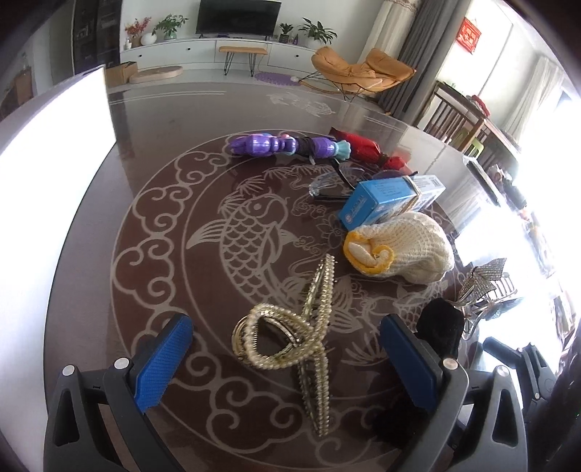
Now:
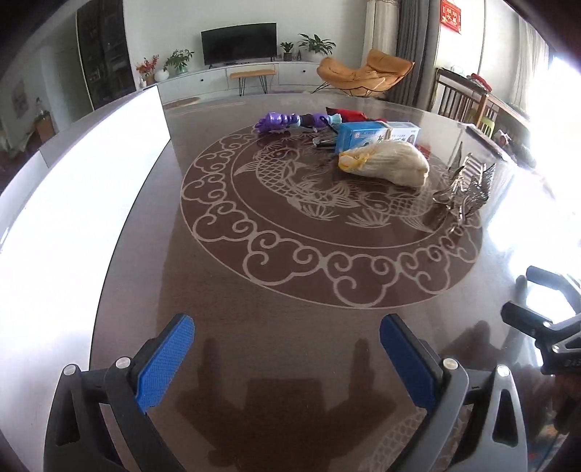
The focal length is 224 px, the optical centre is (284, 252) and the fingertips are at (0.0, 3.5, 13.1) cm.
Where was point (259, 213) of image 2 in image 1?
[225, 345]
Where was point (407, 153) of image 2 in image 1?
[439, 253]
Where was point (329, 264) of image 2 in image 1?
[313, 426]
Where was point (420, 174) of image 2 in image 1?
[441, 274]
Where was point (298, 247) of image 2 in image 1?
[277, 406]
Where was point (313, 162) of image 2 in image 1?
[307, 233]
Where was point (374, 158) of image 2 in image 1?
[399, 260]
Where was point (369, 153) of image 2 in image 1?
[392, 246]
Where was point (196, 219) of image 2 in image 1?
[136, 334]
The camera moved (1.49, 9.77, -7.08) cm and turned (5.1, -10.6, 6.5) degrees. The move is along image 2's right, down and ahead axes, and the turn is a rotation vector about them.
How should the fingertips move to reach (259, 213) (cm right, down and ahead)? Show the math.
Match in image 1: (225, 345)
Lens distortion: small
With the camera's turn undone = (225, 345) rotated by (-5.1, 10.6, -6.5) degrees = (278, 370)
Disparity in y = 370 - 213 = 157 px
Pixels from centre = 370 - 252 = 118 px
Depth = (focal length * move down - pixels from centre * move ahead) / disparity = (224 * 9.77 - 118 * (-7.08)) / 157 = (2188.48 - (-835.44)) / 157 = 3023.92 / 157 = 19.3 cm
Right of the camera = (x - centre x) * depth / focal length = (259 - 284) * 19.3 / 224 = -2.2 cm
Down from the camera = (y - centre y) * depth / focal length = (213 - 252) * 19.3 / 224 = -3.4 cm
From the fingertips = (right, down, depth) - fingertips = (-2.2, -3.4, 19.3) - (0.0, 3.5, 13.1) = (-2.2, -6.9, 6.2) cm
Would the fingertips close on that exact spot? no
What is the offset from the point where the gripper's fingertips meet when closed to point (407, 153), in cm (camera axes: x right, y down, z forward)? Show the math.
Match in image 1: (439, 253)
Lens distortion: large, but it mostly cancels out here
With the camera's turn undone = (439, 253) rotated by (-5.1, 10.6, -6.5) degrees = (510, 252)
Disparity in x = 510 - 407 = 103 px
Pixels from centre = 510 - 284 = 226 px
Depth = (focal length * move right - pixels from centre * move ahead) / disparity = (224 * 1.49 - 226 * (-7.08)) / 103 = (333.76 - (-1600.08)) / 103 = 1933.84 / 103 = 18.8 cm
Right of the camera: about 12.7 cm
Down from the camera: about -10.2 cm
From the fingertips = (right, down, depth) - fingertips = (12.7, -10.2, 18.8) - (0.0, 3.5, 13.1) = (12.7, -13.7, 5.7) cm
Would the fingertips close on that exact spot? no
